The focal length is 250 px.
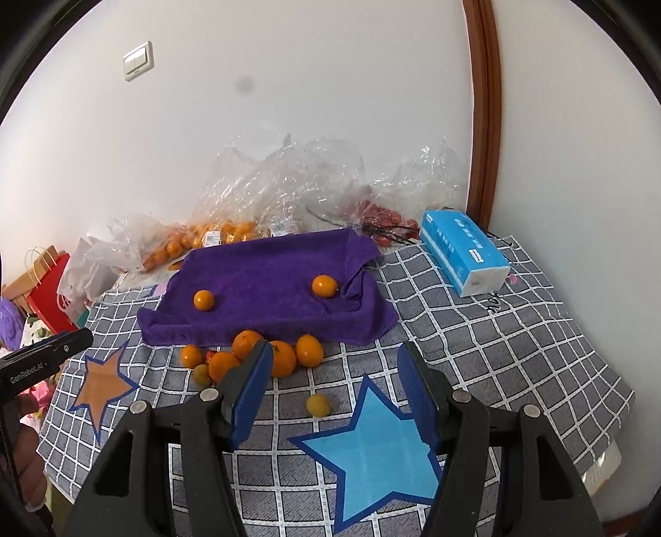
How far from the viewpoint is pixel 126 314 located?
385 mm

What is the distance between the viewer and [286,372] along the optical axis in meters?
0.27

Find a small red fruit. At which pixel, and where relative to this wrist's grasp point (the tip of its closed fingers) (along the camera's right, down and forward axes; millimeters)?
(210, 355), offset (-161, 57, 159)

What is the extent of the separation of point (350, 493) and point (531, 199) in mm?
585

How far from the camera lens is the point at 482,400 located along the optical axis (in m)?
0.22

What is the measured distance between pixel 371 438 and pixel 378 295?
0.18 metres

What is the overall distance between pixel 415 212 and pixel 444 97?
302 mm

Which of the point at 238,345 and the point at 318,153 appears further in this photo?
the point at 318,153

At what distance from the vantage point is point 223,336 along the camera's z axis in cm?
30.9

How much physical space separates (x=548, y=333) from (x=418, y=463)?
25.2cm

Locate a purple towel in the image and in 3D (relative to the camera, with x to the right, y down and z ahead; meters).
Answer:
(269, 285), at (-0.108, 0.006, 0.406)

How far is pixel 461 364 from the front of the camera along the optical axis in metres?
0.26

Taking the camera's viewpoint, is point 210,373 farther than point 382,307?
No

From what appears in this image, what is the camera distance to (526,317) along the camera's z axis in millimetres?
287

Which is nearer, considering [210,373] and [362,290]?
[210,373]

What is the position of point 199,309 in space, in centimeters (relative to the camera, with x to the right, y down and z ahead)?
(-21.5, 4.4, 36.1)

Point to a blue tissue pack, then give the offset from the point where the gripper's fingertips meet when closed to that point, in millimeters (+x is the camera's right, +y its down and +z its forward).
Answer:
(465, 251), offset (183, -79, 197)

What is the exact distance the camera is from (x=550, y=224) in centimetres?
35.4

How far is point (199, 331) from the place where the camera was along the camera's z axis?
0.999 ft

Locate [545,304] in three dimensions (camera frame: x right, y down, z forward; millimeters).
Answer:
(340, 37, 307)
